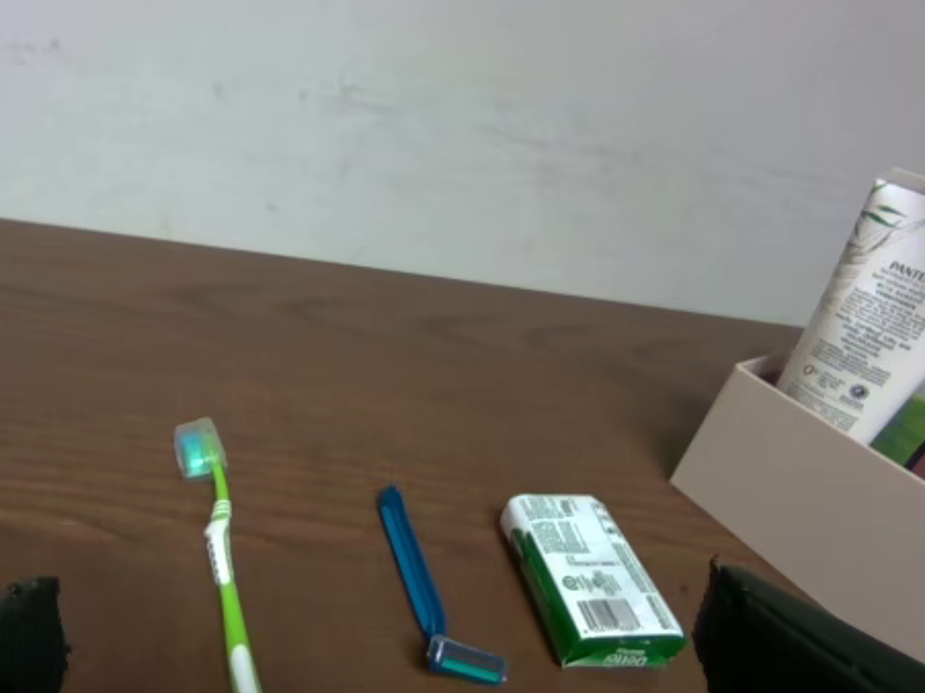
Measure longest side of the small green box located at (601, 607). -> Probably 85 mm.
Which has the larger distance to the camera, the blue razor located at (456, 659) or the green toothbrush located at (202, 458)? -> The green toothbrush is more distant.
